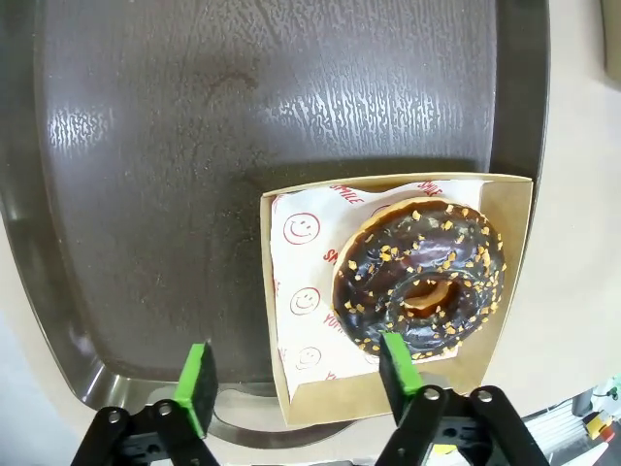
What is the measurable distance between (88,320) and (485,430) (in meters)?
0.22

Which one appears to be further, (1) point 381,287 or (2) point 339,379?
(2) point 339,379

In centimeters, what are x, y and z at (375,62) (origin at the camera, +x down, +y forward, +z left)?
(-8.7, 15.5, -3.5)

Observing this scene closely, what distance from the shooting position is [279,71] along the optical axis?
0.502ft

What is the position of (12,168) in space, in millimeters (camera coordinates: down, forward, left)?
(-37, 136, 152)

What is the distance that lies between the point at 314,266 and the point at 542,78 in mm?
154

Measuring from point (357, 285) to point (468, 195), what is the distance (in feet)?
0.25

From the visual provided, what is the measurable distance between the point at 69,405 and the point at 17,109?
9.19 inches

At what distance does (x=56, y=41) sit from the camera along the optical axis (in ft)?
0.42

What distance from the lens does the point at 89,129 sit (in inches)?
5.92

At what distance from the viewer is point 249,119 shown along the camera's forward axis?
6.32 inches

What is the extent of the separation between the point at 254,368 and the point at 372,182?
144 millimetres

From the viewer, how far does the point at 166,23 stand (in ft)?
0.45

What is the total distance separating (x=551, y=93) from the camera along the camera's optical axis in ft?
0.55

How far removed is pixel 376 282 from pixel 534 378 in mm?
246

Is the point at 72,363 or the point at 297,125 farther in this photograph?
the point at 72,363

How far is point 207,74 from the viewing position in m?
0.15

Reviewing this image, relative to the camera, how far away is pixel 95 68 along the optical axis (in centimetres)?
13.9

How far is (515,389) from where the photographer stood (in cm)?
27.0

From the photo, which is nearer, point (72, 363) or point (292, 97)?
point (292, 97)

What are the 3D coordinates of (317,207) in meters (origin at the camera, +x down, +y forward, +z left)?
(-0.014, 0.150, -0.006)

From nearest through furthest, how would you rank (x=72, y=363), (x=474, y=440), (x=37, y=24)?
(x=474, y=440)
(x=37, y=24)
(x=72, y=363)

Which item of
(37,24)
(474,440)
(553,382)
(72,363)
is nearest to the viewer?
(474,440)
